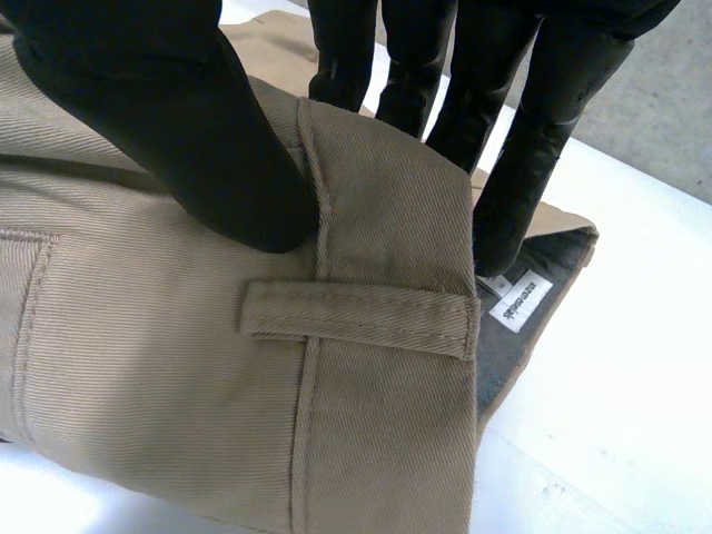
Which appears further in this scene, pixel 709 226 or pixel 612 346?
pixel 709 226

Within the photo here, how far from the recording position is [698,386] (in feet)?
0.764

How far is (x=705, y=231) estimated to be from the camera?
458 millimetres

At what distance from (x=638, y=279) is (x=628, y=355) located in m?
0.096

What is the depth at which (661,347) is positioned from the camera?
25.2 cm

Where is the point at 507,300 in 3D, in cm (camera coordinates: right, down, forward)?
(8.3, 2.0, 23.5)

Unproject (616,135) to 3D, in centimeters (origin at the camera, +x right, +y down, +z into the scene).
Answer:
(35.2, -17.0, 57.7)

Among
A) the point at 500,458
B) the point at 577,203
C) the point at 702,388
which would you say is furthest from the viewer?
the point at 577,203

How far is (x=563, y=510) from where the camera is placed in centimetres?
15.8

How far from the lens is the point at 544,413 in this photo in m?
0.190

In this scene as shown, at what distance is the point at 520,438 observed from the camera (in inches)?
6.94

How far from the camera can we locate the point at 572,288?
27.0 cm

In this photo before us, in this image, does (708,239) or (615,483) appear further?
(708,239)

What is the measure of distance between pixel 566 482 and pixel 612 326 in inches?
4.70

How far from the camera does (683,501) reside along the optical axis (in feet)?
0.575

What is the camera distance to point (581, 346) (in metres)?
0.231

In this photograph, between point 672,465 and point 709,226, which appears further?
point 709,226

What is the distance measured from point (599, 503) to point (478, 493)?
1.95 inches

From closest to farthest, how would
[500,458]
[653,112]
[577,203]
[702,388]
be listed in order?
[500,458] < [702,388] < [577,203] < [653,112]

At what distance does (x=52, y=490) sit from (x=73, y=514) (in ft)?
0.033

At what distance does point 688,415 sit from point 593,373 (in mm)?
49

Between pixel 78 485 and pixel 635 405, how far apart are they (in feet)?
0.766

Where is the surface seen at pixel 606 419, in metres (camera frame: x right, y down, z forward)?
(0.116, 0.071, 0.197)
